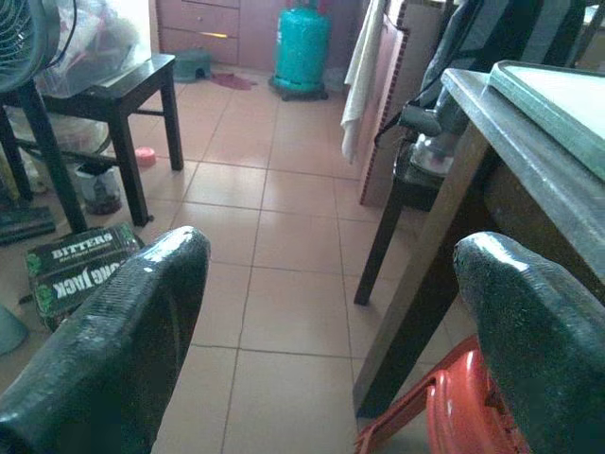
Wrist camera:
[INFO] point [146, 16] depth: 112.6 cm
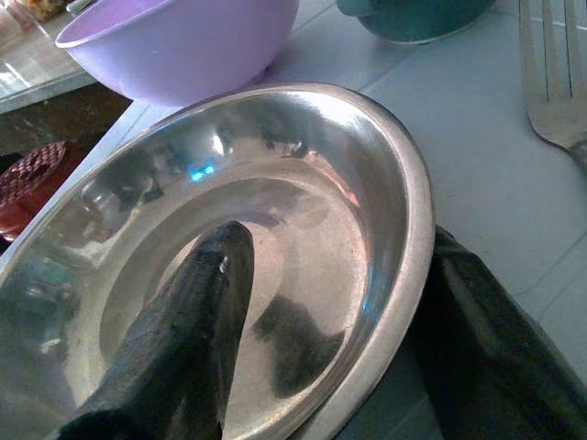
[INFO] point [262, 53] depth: 18.6 cm
